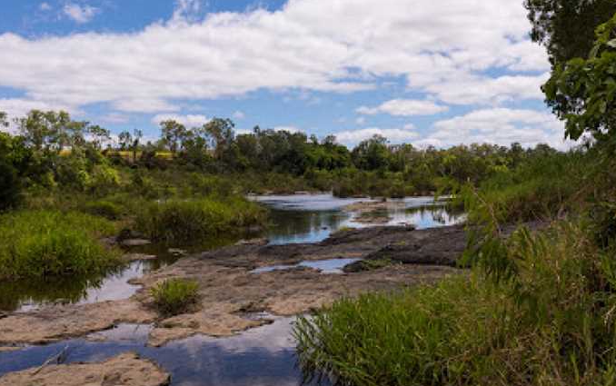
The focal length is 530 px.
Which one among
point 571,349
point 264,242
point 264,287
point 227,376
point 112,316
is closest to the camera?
point 571,349

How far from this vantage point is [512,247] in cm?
427

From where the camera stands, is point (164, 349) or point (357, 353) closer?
point (357, 353)

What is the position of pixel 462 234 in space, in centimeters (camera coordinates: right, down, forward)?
(370, 100, 1265)

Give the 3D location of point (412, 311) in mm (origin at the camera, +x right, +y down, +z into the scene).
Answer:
(1009, 1145, 5114)

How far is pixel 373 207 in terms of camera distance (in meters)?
35.9

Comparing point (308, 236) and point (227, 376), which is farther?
point (308, 236)

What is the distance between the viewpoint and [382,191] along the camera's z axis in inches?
2112

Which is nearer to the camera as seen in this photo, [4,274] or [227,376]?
[227,376]

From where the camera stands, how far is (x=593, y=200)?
417 cm

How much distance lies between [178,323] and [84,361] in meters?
1.38

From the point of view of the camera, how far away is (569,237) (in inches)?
178

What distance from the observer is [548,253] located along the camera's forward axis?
429 centimetres

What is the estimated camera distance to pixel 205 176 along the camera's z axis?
59714 mm

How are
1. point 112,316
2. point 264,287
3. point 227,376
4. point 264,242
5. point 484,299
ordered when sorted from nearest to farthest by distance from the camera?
point 484,299
point 227,376
point 112,316
point 264,287
point 264,242

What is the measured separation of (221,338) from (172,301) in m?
1.68

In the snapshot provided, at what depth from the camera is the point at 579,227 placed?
425 centimetres

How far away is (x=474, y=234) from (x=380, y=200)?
42021 mm

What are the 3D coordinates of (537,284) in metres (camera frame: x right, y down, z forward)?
(1.69, 0.68, 3.84)

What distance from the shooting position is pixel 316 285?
895cm

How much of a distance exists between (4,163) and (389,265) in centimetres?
1519

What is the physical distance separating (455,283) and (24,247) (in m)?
10.1

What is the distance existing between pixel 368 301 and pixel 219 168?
238 ft
